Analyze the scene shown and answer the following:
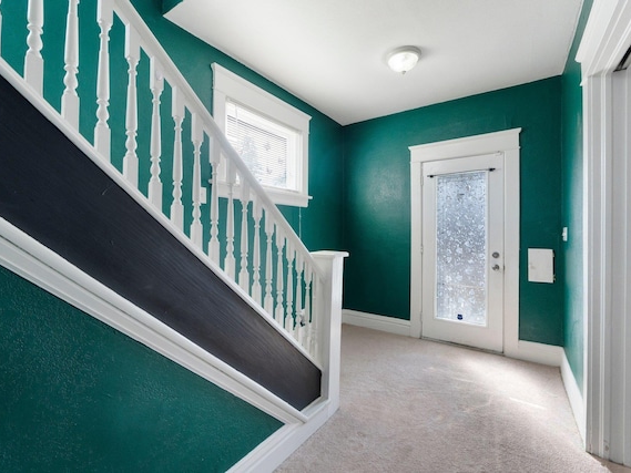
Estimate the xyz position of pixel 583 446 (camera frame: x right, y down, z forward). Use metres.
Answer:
(1.41, 1.11, 1.58)

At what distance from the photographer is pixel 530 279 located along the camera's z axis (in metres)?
2.77

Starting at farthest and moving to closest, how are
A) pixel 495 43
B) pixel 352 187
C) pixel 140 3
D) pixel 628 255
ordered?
pixel 352 187 → pixel 495 43 → pixel 140 3 → pixel 628 255

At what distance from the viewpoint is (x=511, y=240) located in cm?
285

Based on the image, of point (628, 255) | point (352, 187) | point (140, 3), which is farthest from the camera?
point (352, 187)

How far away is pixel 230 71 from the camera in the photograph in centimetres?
244

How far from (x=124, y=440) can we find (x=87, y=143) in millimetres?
945

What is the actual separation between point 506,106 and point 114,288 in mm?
3458

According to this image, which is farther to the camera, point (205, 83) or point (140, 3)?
point (205, 83)

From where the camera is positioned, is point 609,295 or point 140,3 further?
point 140,3

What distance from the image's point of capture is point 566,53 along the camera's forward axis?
2.33 meters

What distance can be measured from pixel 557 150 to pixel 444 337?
2.06 metres

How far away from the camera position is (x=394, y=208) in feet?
11.6

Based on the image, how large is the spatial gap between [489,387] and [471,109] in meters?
2.58

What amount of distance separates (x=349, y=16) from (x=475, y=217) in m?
2.16

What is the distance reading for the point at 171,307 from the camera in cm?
109

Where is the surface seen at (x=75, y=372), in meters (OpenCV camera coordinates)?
(-0.69, 0.40, 0.88)

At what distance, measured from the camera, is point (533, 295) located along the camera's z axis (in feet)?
9.09

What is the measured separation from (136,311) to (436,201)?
302cm

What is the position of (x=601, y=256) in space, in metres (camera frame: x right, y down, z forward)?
(1.41, 0.10, 1.48)

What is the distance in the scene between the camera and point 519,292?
2824mm

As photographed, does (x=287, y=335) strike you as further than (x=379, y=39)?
No

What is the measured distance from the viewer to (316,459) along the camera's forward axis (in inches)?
60.0
